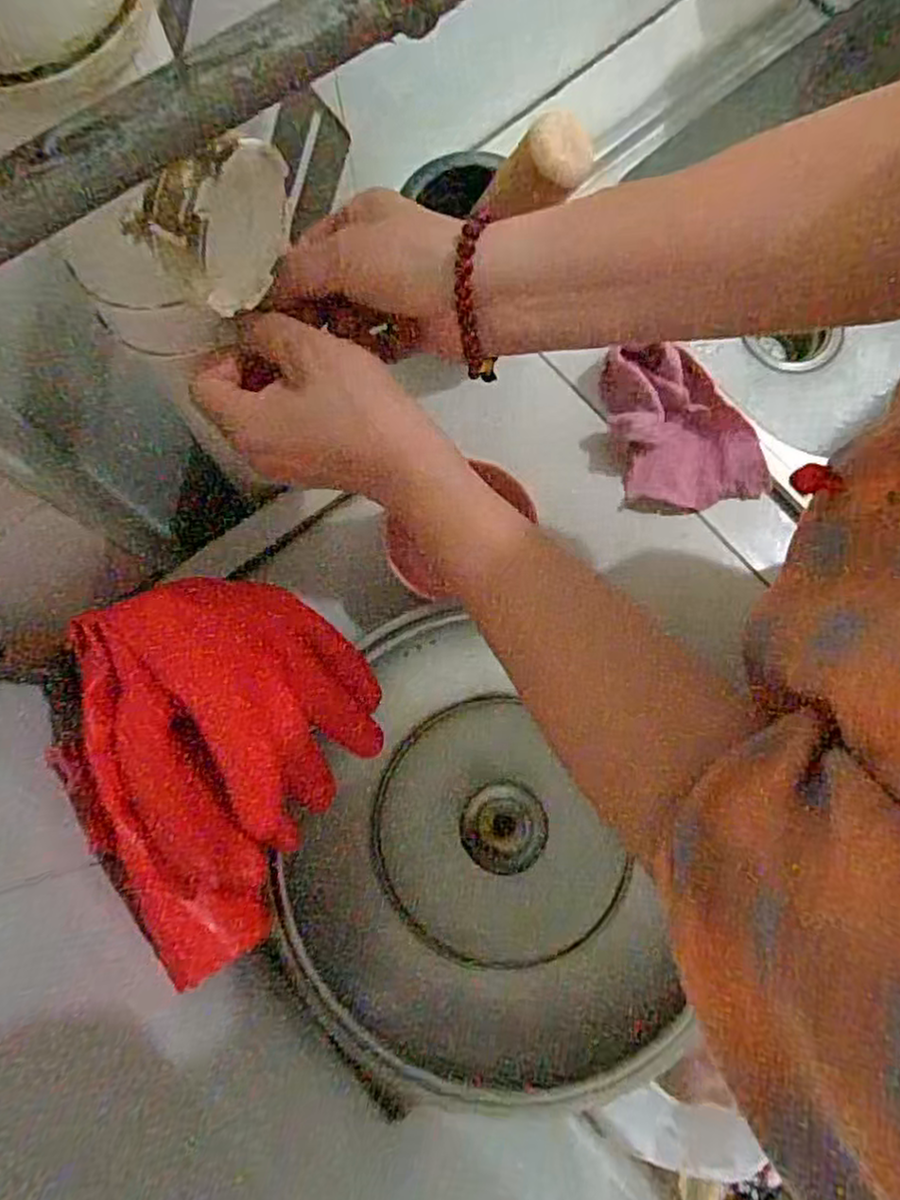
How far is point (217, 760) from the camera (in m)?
0.39
